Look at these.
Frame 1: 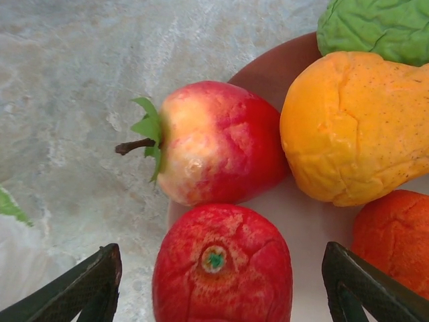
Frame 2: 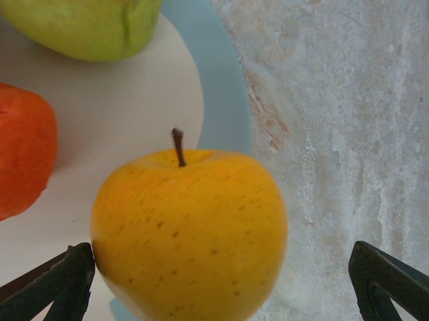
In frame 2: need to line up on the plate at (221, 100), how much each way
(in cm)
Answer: 0.0 cm left, 3.5 cm up
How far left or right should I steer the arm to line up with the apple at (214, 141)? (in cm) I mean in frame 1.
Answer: 0.3 cm left
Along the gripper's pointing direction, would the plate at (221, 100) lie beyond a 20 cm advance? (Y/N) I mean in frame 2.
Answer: N
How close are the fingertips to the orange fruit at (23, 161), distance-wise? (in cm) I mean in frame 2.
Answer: 7.7 cm
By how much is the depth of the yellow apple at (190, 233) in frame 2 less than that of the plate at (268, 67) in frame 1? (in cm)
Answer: 8.6 cm
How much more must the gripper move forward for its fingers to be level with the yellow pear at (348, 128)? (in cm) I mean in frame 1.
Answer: 1.9 cm
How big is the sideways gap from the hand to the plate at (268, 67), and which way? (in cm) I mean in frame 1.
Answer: 2.9 cm right
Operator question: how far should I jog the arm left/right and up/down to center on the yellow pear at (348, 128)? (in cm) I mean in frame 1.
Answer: 4.5 cm right, 4.3 cm up
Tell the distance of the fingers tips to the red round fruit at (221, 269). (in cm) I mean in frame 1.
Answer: 1.1 cm
